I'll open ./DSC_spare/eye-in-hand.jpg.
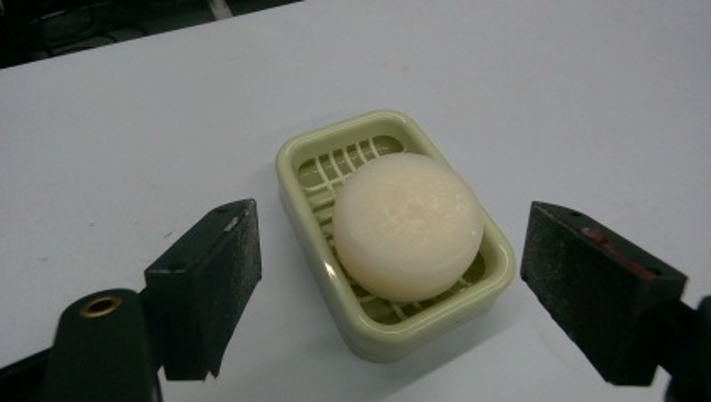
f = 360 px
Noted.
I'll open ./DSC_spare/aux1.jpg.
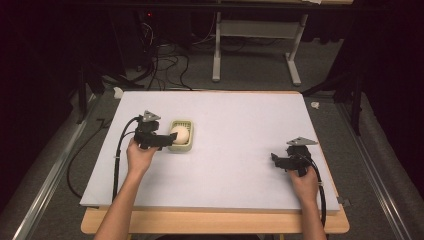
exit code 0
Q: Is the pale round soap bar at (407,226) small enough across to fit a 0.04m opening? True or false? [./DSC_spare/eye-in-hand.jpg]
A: False
